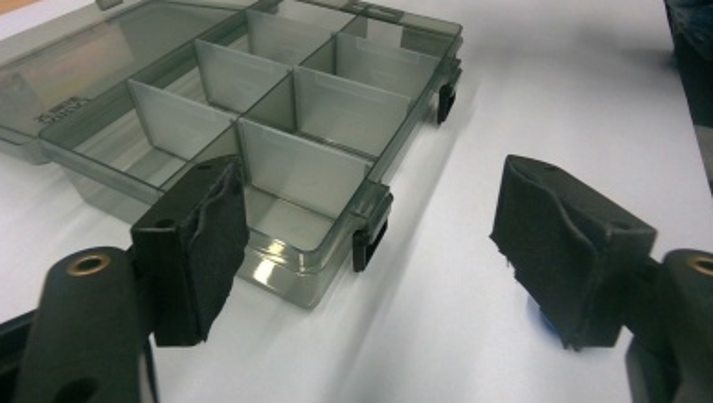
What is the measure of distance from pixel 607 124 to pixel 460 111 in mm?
97

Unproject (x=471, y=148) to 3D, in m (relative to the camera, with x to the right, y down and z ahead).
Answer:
(0.068, -0.032, 0.238)

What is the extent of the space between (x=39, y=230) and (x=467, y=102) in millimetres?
252

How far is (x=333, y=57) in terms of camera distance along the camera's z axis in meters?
0.24

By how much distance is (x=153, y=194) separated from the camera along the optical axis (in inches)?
5.59

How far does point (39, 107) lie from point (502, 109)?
292 mm

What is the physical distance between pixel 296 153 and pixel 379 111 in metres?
0.05

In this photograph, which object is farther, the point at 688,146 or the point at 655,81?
the point at 655,81

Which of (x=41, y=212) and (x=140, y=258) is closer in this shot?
(x=140, y=258)

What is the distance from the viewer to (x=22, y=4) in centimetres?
36.0

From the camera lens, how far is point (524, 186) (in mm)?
92

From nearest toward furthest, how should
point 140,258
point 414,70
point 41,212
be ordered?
point 140,258 < point 41,212 < point 414,70

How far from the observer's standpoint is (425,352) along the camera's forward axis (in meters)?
0.15

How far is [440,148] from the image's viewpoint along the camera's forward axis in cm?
23.5

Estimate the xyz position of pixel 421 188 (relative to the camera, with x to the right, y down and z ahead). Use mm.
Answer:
(34, -7, 211)

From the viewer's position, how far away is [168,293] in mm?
76

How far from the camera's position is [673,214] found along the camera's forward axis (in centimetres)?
21.2

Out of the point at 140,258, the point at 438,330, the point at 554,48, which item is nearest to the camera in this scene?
the point at 140,258

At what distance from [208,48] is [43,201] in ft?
0.37

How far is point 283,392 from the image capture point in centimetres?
13.8

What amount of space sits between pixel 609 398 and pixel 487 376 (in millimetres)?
43

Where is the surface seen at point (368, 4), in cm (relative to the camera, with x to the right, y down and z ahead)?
(0.8, -13.3, 26.8)

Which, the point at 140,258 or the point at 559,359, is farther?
the point at 559,359
